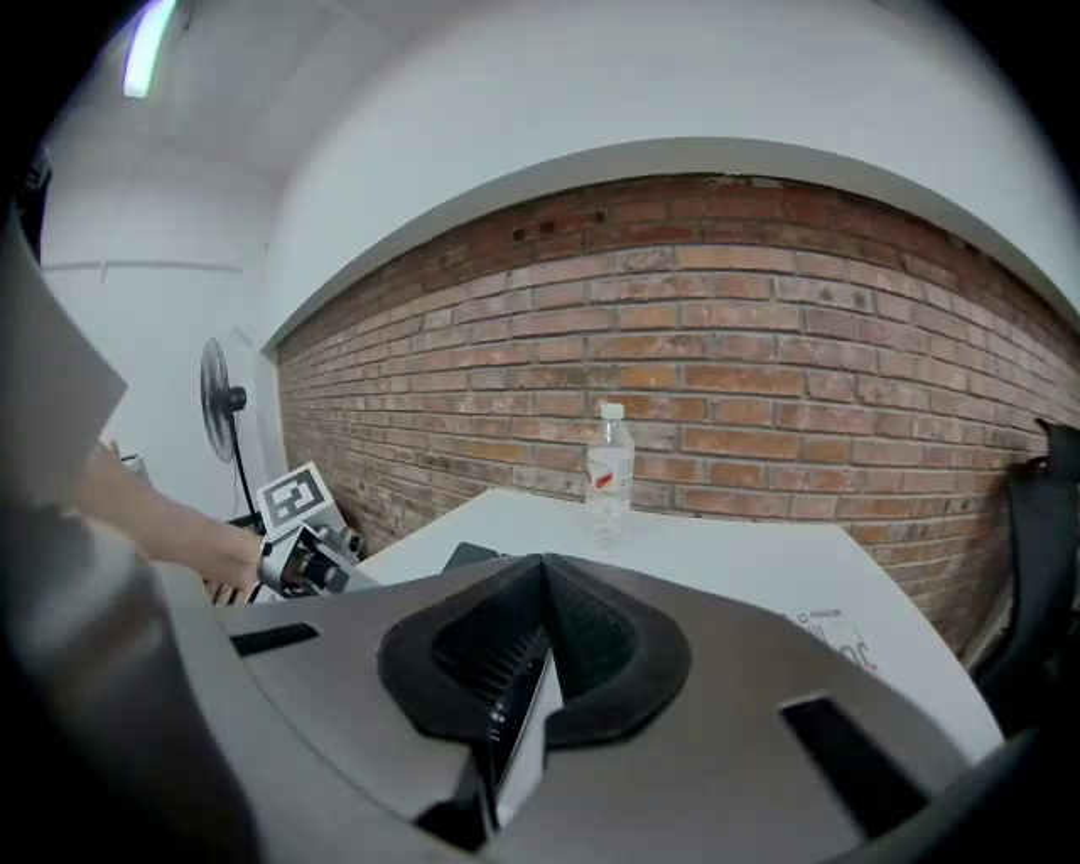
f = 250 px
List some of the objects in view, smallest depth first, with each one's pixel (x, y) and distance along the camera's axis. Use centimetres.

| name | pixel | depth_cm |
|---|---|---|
| dark flat object | [466, 554] | 22.5 |
| clear plastic bottle | [610, 456] | 35.2 |

